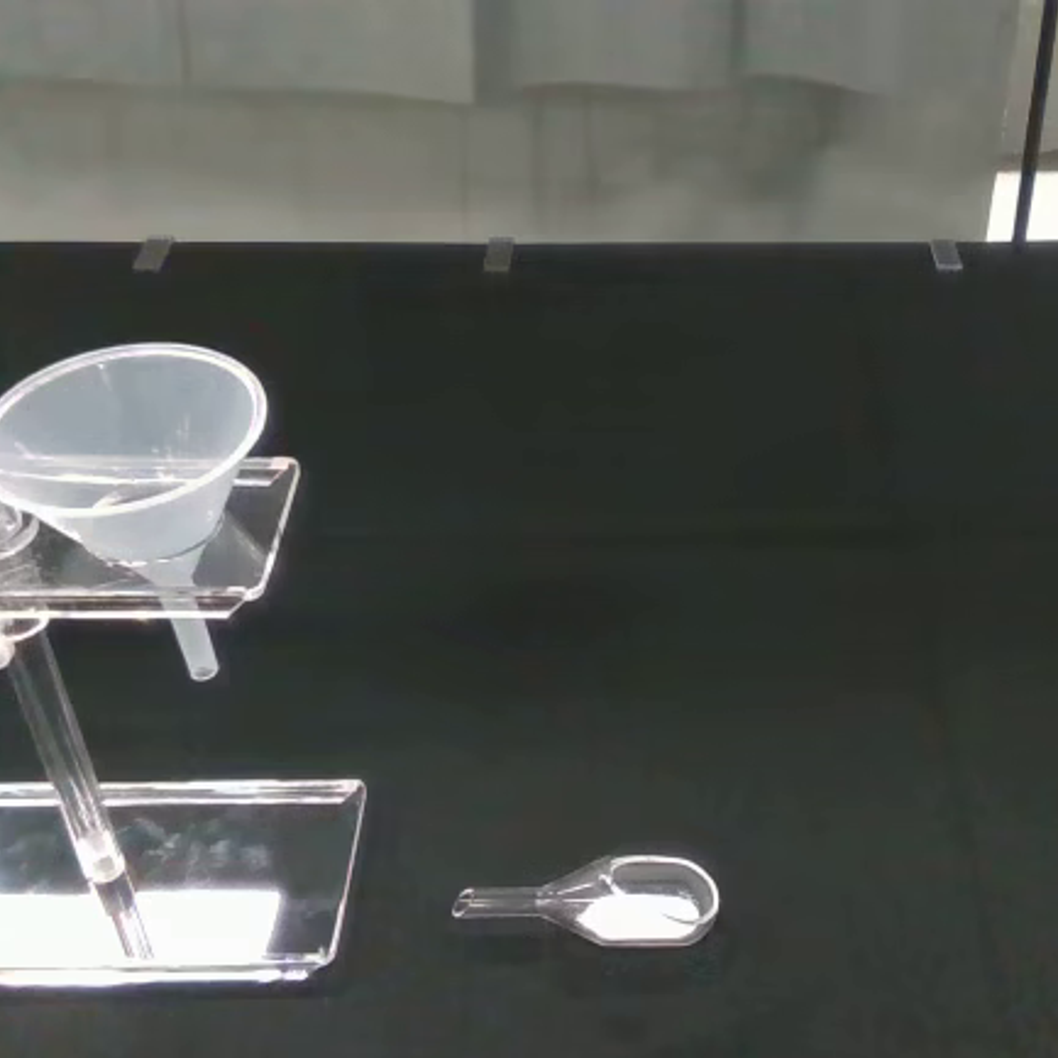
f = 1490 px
Do you know how wide the funnel at pixel 118,445 is? Answer in a sentence.
=> The funnel at pixel 118,445 is approximately 7.9 cm in width.
